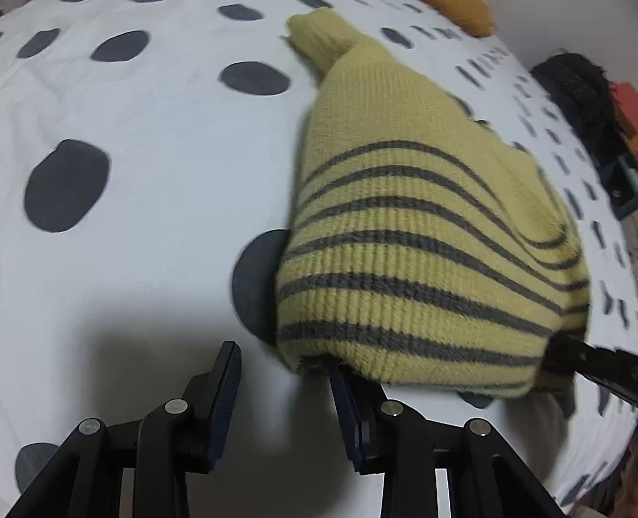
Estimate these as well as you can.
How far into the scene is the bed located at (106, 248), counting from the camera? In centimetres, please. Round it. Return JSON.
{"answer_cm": 12}
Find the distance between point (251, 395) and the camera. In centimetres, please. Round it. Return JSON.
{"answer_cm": 12}
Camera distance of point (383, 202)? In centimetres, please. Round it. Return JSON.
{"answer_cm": 10}
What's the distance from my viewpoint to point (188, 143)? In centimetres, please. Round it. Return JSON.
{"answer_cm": 16}
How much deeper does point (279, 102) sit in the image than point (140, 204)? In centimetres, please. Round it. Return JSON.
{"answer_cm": 7}
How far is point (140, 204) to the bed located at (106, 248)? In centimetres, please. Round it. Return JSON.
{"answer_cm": 3}
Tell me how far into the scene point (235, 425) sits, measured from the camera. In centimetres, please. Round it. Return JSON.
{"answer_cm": 11}
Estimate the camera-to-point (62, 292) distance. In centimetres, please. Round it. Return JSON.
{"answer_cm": 10}
